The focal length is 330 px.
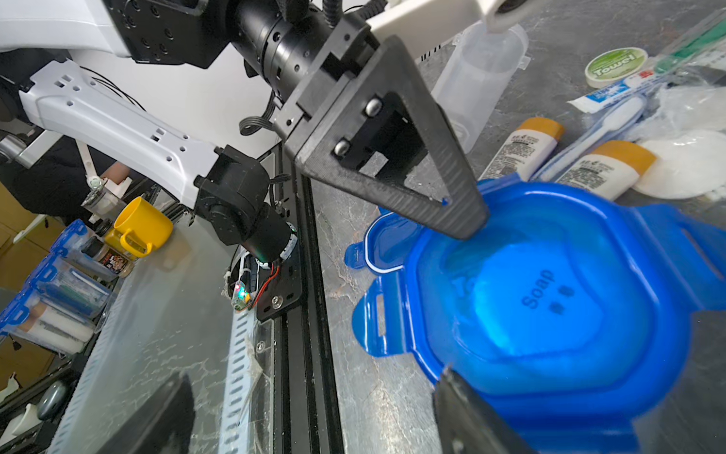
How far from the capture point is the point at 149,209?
653 millimetres

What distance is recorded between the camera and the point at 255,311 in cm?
41.0

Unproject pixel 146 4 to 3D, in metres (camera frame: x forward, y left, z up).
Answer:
(0.171, 0.132, 0.126)

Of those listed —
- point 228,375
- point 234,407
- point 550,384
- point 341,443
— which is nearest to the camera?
point 550,384

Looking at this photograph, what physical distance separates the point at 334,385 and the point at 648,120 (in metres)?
0.336

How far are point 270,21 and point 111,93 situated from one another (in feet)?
0.808

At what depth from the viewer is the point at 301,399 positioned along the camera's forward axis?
12.22 inches

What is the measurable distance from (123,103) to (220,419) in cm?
33.2

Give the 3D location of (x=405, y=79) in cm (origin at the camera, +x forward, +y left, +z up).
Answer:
(13.2, -1.6, 5.6)

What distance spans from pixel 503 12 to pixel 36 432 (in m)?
0.786

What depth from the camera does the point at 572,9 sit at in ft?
1.481

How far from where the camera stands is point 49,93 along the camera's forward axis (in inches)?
10.53

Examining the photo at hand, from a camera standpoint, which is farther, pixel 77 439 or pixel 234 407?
pixel 77 439

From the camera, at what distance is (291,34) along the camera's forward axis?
17.7cm

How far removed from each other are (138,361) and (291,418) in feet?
1.081

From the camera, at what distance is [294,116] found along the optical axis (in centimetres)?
15.1

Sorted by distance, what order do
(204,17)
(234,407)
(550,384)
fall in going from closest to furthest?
(550,384), (204,17), (234,407)

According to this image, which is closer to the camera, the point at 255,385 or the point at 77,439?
the point at 255,385

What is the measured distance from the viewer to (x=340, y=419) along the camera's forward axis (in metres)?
0.285

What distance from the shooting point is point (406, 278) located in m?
0.161

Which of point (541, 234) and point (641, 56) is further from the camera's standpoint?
point (641, 56)

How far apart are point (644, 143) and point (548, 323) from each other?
10.21 inches

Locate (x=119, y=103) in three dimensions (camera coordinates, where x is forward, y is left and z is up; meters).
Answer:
(0.305, 0.261, 0.123)
